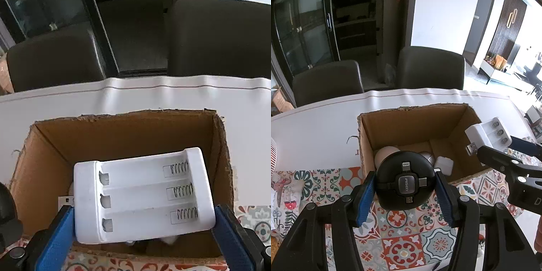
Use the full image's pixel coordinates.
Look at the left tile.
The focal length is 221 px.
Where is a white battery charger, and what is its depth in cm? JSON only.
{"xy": [141, 200], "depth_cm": 11.7}
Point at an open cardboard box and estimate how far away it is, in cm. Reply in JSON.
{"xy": [119, 132], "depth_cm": 25.8}
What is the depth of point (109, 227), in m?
0.112
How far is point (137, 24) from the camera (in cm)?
213.1
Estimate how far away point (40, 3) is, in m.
1.152
